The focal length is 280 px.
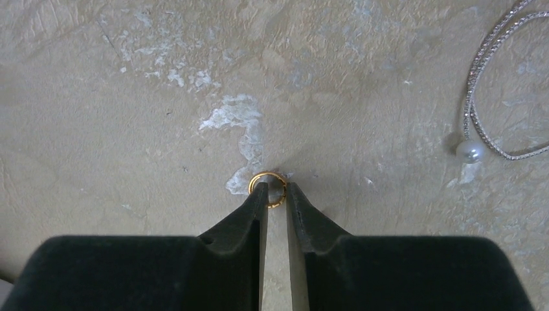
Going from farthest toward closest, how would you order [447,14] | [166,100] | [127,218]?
[127,218] → [166,100] → [447,14]

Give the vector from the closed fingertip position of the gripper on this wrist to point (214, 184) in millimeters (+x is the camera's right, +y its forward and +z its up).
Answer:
(-35, 8, 1)

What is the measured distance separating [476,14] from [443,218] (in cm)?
10.1

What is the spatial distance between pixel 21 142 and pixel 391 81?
0.678 feet

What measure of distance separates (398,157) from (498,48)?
6.6cm

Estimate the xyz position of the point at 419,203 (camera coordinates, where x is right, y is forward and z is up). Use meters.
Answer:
(0.076, 0.151, -0.023)

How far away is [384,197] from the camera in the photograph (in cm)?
15.2

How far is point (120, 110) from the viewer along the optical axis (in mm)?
150

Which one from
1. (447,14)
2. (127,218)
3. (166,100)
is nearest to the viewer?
(447,14)

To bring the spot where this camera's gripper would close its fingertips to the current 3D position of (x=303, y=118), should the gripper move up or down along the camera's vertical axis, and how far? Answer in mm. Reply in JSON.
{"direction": "up", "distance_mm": 36}

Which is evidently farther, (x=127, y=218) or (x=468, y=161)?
(x=127, y=218)

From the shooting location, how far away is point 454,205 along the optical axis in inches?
5.91

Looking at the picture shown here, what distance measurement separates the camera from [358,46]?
132 millimetres

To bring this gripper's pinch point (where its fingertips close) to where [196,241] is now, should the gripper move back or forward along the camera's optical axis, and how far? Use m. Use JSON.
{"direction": "back", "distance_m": 0.113}

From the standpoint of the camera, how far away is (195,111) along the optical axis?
5.79 inches

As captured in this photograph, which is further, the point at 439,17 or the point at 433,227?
the point at 433,227

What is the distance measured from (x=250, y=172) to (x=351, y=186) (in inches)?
2.19

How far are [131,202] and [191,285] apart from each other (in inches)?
5.99

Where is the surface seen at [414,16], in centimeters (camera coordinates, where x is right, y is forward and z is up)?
(6.1, 12.6, 6.5)

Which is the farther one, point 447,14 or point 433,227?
point 433,227

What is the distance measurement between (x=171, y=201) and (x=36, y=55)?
0.103 metres

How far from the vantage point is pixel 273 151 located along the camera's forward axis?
0.492 feet

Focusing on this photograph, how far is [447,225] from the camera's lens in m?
0.154

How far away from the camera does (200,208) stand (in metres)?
0.163

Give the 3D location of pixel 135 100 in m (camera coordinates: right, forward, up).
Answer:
(-0.076, 0.148, 0.031)

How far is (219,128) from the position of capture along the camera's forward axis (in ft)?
0.487

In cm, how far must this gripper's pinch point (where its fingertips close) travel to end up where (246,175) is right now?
1.8
